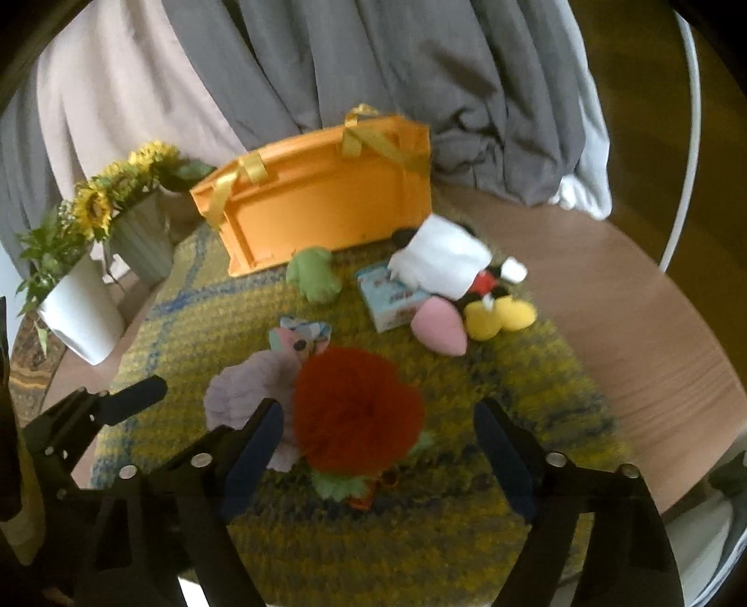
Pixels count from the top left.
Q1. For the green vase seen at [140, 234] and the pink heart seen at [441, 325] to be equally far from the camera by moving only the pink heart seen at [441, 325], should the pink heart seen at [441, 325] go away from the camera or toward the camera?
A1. Away from the camera

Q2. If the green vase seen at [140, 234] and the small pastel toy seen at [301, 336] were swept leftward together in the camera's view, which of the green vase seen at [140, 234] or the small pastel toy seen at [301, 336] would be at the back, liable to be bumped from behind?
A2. The small pastel toy

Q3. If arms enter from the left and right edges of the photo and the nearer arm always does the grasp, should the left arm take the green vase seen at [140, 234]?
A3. Yes

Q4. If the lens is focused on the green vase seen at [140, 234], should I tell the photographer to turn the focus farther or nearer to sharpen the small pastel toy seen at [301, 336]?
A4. Nearer

